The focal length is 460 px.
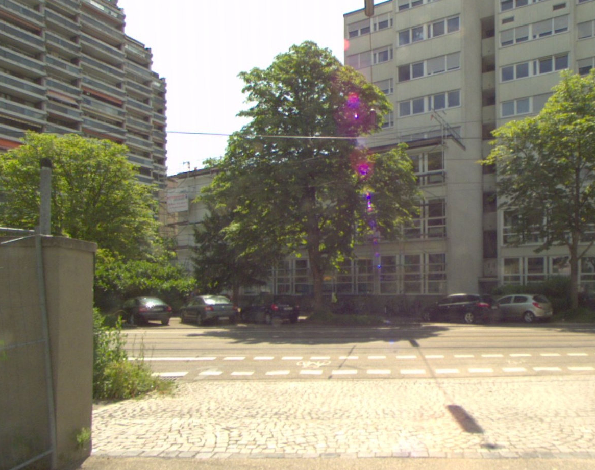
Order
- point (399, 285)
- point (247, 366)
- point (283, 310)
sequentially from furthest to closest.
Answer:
point (399, 285) → point (283, 310) → point (247, 366)

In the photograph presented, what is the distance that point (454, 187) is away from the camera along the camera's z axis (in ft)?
100.0

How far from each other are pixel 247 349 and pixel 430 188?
21083 mm

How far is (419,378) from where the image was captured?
9.03 metres

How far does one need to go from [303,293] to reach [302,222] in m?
11.6

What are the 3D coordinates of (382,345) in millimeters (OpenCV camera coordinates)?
(2683, 3364, 13718)

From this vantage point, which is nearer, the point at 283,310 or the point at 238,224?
the point at 283,310

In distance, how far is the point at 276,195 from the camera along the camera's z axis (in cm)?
2320

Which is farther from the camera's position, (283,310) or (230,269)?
(230,269)

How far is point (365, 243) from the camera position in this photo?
28361 mm

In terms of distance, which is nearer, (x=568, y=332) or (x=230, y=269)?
(x=568, y=332)

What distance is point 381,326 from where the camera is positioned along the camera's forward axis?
20.4 metres

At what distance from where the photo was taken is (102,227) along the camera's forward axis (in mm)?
29892

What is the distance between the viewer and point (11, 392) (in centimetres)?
407

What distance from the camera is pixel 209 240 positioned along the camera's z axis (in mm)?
29787

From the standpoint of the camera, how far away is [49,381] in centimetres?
414

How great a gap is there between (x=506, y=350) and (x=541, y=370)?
9.65 ft

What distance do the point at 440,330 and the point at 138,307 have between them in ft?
47.6

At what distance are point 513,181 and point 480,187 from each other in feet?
37.6

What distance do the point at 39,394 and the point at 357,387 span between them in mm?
5890

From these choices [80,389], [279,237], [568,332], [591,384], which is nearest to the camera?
[80,389]

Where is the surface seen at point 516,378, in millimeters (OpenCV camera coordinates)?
(4437, 2859, 8491)

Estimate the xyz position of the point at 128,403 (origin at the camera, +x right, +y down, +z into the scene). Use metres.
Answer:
(-2.56, 2.66, 7.64)
